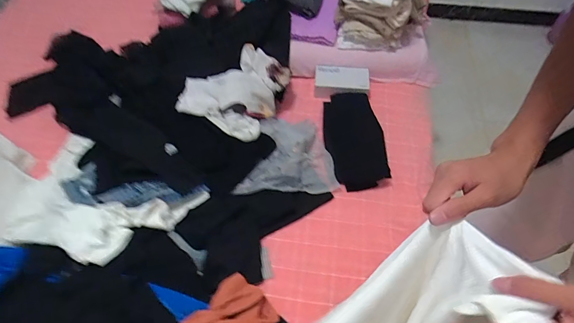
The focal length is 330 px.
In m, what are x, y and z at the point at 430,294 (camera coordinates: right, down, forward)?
(0.185, 0.170, 0.426)

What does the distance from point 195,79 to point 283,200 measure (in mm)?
453

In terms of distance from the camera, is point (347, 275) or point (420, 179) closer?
point (347, 275)

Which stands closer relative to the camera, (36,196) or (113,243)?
(113,243)

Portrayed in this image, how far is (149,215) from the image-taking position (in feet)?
2.73

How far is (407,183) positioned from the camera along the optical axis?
1.00 meters

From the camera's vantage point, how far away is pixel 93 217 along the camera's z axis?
78.2 cm

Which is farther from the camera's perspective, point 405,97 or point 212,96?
point 405,97

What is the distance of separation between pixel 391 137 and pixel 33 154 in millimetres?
1228

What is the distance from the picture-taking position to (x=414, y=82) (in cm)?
123.0

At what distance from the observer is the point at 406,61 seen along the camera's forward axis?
1.23m

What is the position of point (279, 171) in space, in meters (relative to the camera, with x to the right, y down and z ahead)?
(-0.023, 0.029, 0.959)

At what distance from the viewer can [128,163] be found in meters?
0.99

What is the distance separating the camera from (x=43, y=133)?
1.20 meters

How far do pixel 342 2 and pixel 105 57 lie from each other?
2.981 ft

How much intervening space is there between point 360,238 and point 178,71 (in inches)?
35.83

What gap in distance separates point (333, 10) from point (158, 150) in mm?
828

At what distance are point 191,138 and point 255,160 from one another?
7.82 inches

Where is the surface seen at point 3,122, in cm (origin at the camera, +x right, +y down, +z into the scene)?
(-110.5, -15.3, 129.4)

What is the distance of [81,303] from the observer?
688mm

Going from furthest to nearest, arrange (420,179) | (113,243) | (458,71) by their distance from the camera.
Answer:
1. (458,71)
2. (420,179)
3. (113,243)

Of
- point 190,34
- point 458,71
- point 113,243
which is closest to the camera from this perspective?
point 113,243

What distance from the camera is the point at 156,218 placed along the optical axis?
2.754 ft
